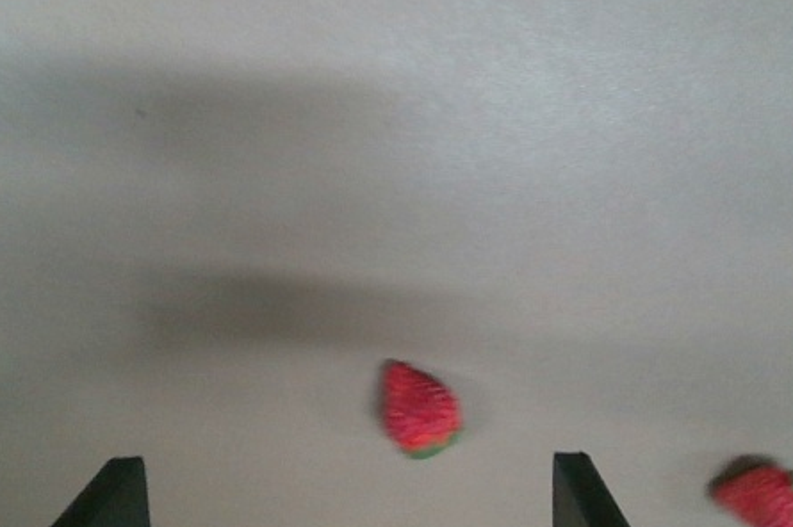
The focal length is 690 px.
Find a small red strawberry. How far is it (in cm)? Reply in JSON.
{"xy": [421, 415], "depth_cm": 27.0}
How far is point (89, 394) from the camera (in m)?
0.287
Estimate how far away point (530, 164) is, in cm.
27.7
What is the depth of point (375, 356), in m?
0.289
